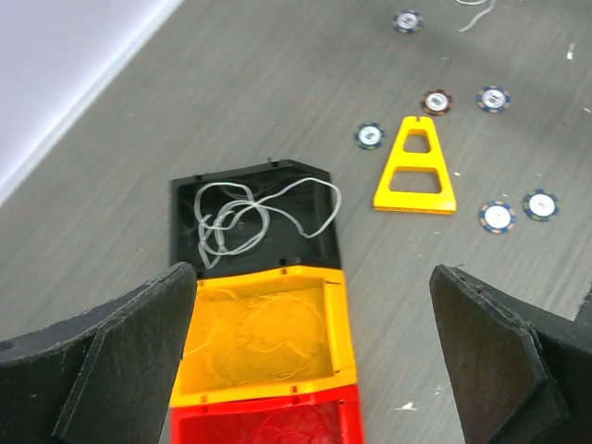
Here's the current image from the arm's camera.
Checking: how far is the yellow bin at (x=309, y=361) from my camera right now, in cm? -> The camera is 44.6 centimetres from the yellow bin at (x=309, y=361).
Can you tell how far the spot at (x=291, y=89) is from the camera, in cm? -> 56.6 centimetres, roughly.
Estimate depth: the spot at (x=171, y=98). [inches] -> Somewhere near 23.6 inches.
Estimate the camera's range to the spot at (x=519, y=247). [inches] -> It's about 17.5 inches away.
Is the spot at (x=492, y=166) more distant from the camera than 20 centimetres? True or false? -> True
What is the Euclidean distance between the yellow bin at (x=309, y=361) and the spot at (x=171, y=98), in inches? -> Around 16.5 inches.
